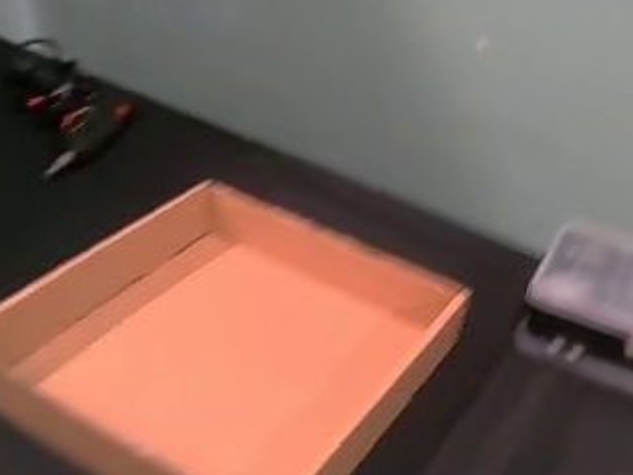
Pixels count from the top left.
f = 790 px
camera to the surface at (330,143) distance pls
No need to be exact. 1013 mm
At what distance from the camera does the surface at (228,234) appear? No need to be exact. 561 mm
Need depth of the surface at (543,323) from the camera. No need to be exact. 474 mm
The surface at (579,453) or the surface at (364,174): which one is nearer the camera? the surface at (579,453)
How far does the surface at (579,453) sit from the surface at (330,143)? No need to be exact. 646 mm
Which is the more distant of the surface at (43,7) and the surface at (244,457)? the surface at (43,7)
